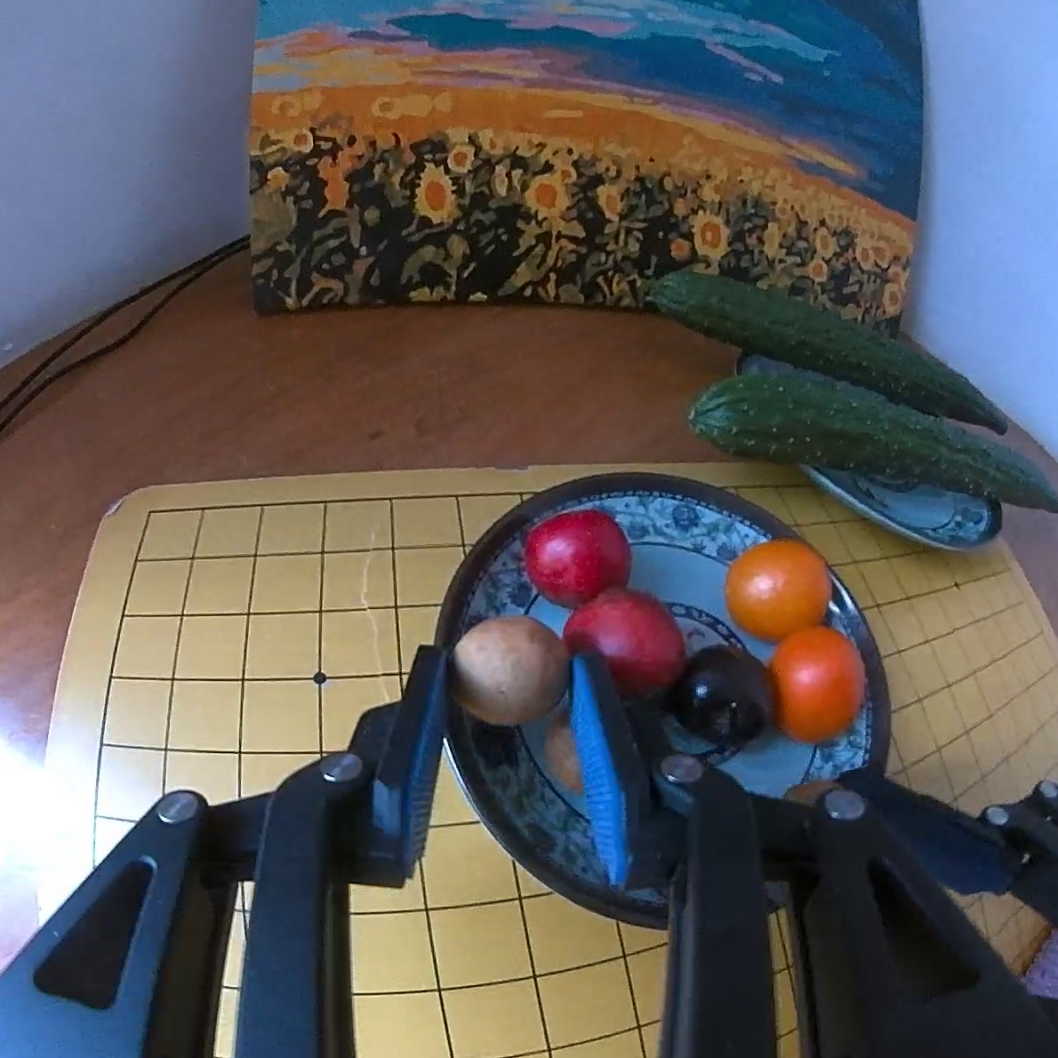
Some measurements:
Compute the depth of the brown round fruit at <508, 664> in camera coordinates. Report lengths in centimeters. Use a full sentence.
The depth of the brown round fruit at <508, 664> is 11.1cm.

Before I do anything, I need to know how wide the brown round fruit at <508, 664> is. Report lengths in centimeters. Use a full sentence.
The brown round fruit at <508, 664> has a width of 2.4cm.

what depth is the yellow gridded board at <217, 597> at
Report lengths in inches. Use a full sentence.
In this image, the depth of the yellow gridded board at <217, 597> is roughly 6.2in.

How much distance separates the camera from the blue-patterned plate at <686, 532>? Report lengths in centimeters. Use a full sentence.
From where the picture was taken, the blue-patterned plate at <686, 532> is about 18.9cm away.

